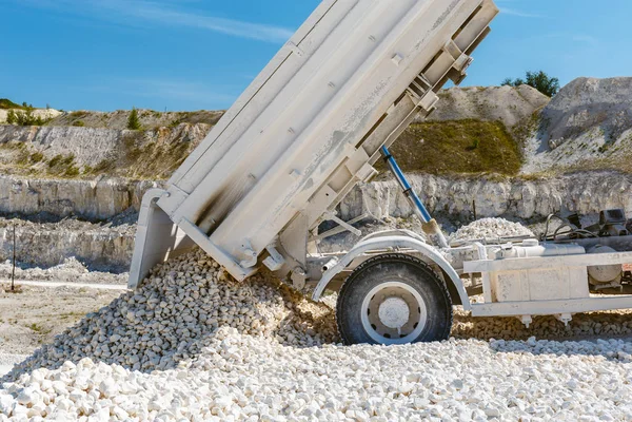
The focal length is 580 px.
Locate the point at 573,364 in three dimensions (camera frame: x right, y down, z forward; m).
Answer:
(2.19, 1.30, 4.91)

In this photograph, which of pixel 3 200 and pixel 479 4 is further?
pixel 3 200

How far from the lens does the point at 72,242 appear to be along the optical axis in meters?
27.0

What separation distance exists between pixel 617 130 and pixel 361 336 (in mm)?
30083

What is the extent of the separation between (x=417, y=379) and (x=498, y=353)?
1291 mm

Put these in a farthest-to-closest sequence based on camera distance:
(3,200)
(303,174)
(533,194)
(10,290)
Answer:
(3,200) → (533,194) → (10,290) → (303,174)

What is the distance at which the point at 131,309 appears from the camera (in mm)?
5914

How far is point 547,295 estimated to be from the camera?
5902mm

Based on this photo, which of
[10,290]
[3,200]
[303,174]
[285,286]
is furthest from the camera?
[3,200]

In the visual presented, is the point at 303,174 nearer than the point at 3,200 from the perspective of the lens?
Yes

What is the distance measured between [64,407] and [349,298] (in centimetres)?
318

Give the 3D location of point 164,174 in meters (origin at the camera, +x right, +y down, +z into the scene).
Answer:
(-9.12, -2.19, 34.88)

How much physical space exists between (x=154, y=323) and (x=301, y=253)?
1.69 m

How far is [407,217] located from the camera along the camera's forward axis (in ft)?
88.3

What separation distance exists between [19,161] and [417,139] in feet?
84.1

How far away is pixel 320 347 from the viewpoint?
5.98 meters

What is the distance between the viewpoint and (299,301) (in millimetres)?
6992

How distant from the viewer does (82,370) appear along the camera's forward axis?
399cm

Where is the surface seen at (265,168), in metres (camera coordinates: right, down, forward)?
(-0.50, -0.42, 5.72)

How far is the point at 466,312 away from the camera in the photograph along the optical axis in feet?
24.2

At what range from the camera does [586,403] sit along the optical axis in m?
3.86

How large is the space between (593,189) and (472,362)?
23.7 m
